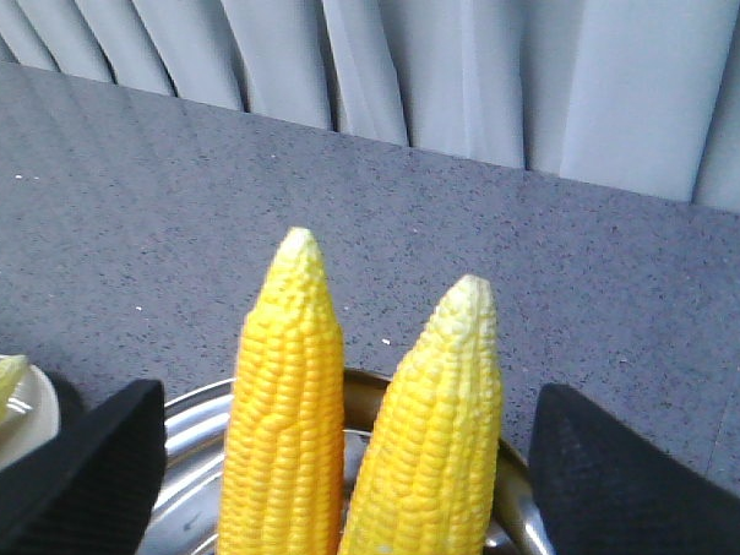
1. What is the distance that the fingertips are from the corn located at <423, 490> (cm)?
8.4cm
